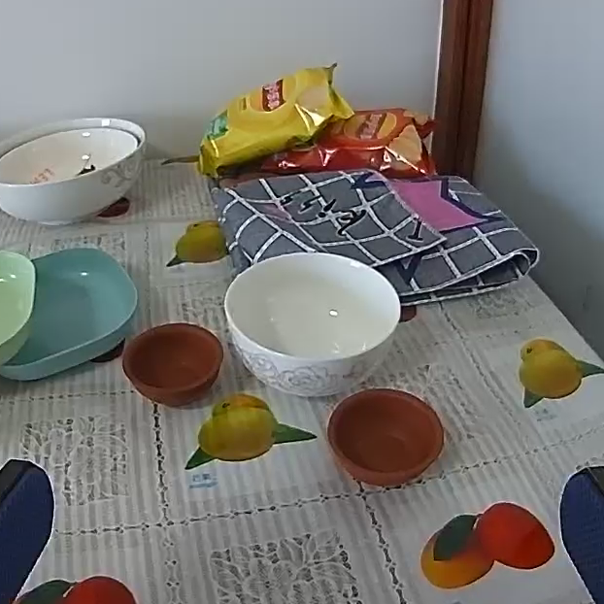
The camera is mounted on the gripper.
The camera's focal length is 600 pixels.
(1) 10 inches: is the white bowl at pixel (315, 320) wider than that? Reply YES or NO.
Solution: NO
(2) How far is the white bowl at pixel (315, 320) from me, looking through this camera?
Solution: about 44.9 centimetres
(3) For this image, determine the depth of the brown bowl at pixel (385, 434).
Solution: about 37.5 centimetres
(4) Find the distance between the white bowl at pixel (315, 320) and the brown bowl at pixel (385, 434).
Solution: about 11.1 centimetres
